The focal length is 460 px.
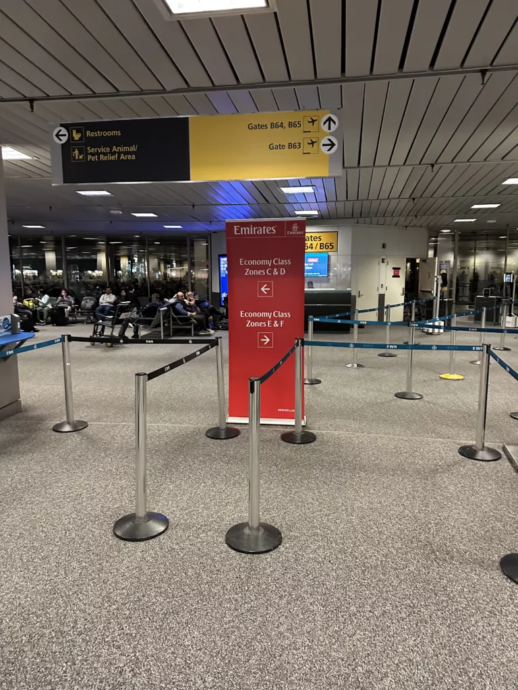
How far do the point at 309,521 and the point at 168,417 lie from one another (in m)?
2.69

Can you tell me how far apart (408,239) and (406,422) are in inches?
466

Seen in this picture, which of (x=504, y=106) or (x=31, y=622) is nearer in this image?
(x=31, y=622)

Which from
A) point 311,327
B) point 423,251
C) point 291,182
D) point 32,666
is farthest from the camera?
point 423,251

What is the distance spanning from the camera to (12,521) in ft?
10.3

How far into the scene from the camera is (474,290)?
61.2ft

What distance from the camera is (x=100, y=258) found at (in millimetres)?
19141

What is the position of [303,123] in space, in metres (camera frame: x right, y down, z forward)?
(0.41, -2.03, 4.19)

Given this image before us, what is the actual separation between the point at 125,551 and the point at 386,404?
3979mm

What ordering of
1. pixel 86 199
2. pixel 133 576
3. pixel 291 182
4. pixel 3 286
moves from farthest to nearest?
pixel 86 199 > pixel 291 182 > pixel 3 286 > pixel 133 576

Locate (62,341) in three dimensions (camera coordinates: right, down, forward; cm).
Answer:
(-211, -3, 491)

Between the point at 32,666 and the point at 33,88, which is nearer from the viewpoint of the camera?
the point at 32,666

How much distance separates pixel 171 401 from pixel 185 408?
379mm

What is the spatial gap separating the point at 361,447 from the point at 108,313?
31.7ft

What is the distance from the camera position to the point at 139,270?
19.5 metres

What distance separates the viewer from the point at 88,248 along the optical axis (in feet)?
62.3

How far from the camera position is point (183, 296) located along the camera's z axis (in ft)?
39.7

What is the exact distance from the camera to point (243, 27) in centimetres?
331

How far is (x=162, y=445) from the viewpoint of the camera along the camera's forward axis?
4.48 m

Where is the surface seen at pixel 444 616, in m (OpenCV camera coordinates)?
(0.91, 1.34, 2.25)

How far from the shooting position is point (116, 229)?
17469 millimetres

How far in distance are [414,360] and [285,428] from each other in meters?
4.80
